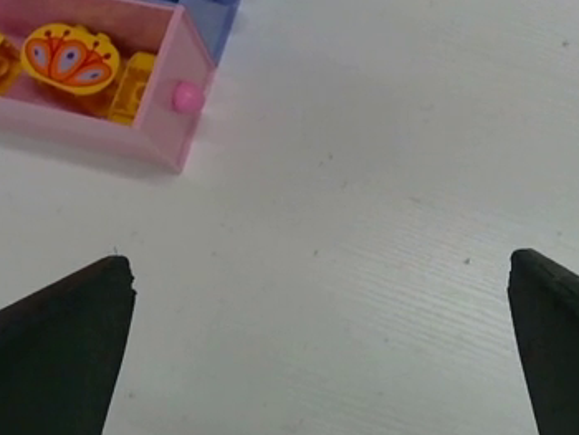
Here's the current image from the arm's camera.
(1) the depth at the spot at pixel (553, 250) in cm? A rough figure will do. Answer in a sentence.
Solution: It's about 37 cm away.
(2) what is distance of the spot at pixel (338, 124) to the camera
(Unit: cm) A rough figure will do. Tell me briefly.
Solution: About 40 cm.
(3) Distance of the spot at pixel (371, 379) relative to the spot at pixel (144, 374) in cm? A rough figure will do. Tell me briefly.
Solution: Roughly 13 cm in a straight line.
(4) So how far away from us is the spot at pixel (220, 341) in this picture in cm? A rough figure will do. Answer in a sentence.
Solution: That's 38 cm.
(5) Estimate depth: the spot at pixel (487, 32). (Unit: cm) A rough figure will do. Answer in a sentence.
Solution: I'd say 40 cm.
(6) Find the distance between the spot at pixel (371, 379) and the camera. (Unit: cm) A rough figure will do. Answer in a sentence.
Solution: The spot at pixel (371, 379) sits about 36 cm away.
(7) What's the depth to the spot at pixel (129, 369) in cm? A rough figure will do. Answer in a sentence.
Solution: It's about 39 cm away.
